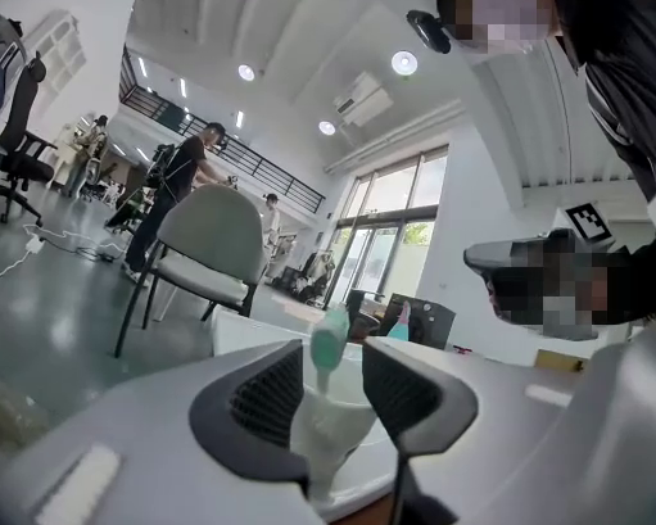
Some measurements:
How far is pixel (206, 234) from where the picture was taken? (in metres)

Approximately 0.62 m.

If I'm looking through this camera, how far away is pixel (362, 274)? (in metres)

Approximately 4.55 m.

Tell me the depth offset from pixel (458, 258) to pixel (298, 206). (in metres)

Approximately 4.04 m.

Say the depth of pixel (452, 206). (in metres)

Approximately 2.79 m.

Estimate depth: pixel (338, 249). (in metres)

Approximately 5.73 m.

